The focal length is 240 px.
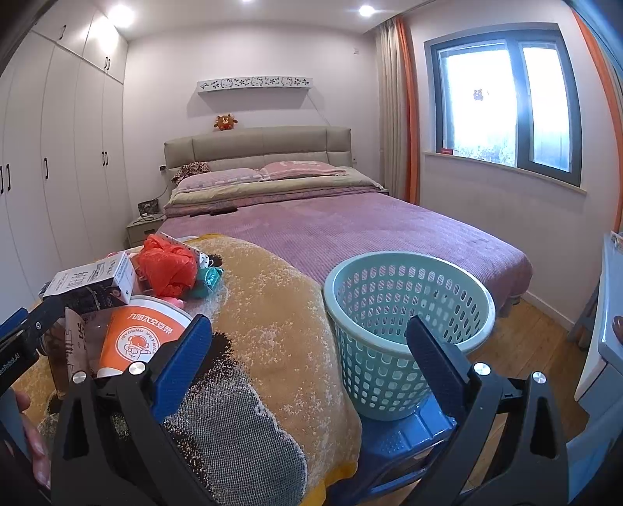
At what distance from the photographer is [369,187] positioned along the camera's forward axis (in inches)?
76.52

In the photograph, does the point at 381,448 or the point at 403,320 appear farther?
the point at 403,320

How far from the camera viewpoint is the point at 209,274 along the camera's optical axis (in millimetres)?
298

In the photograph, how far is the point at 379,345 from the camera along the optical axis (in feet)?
0.776

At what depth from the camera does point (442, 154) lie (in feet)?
5.964

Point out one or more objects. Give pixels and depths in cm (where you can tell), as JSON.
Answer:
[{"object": "cup", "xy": [140, 335], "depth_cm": 16.6}, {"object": "blue stool", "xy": [405, 436], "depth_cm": 32.7}, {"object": "purple cover", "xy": [351, 230], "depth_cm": 107.9}, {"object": "green basket", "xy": [409, 311]}]

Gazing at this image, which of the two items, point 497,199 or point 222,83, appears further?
point 222,83

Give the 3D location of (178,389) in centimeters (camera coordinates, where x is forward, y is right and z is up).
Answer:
(7.1, -5.1, -5.2)

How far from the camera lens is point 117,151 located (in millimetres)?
1574

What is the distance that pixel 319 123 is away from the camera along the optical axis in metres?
2.320

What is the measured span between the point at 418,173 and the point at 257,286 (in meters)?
2.356

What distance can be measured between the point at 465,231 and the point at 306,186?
3.785 feet

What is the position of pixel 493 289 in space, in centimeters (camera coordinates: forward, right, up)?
(72.8, 70.5, -14.1)

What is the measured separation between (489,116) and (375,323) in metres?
2.032

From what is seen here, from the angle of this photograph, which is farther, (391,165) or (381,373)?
(391,165)

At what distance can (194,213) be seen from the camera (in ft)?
4.846

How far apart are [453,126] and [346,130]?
1.127 meters

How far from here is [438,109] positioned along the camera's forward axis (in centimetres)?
180.2
